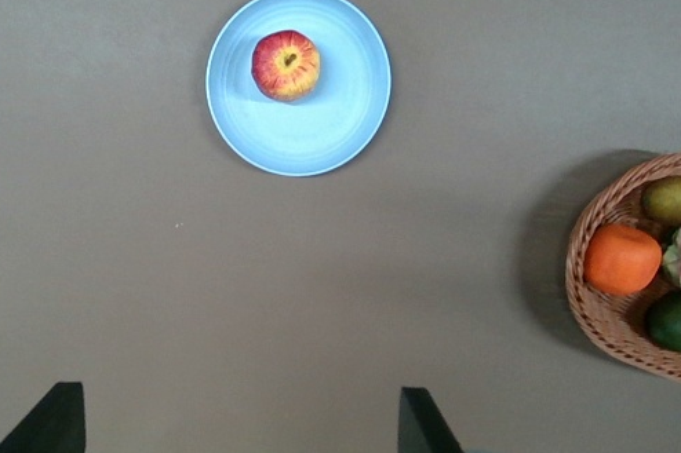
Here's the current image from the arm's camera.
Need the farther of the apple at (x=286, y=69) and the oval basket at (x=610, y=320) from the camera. oval basket
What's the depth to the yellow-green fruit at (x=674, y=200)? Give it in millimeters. 556
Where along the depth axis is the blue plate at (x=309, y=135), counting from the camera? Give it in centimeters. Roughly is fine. 60
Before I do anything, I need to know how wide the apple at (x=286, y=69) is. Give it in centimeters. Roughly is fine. 7
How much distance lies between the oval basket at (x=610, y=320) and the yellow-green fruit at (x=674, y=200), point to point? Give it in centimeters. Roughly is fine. 15
